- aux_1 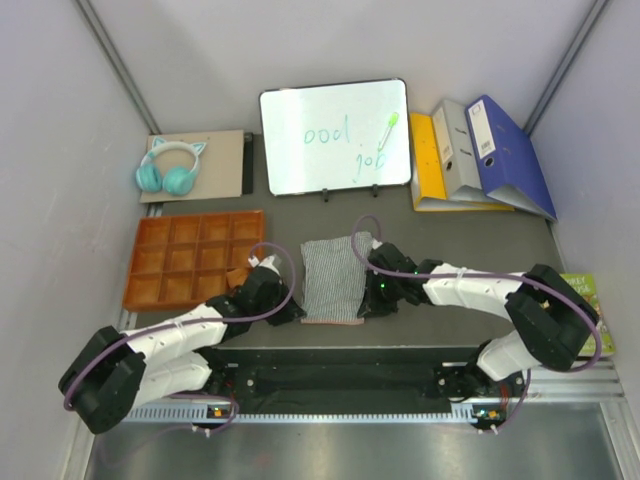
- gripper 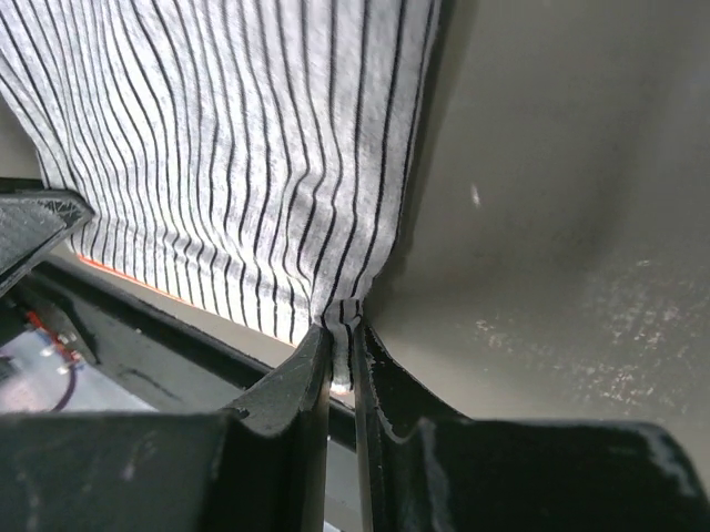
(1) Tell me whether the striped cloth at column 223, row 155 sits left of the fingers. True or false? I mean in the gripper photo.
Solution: true
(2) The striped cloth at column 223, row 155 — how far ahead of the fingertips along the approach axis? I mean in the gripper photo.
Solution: approx. 3.3 centimeters
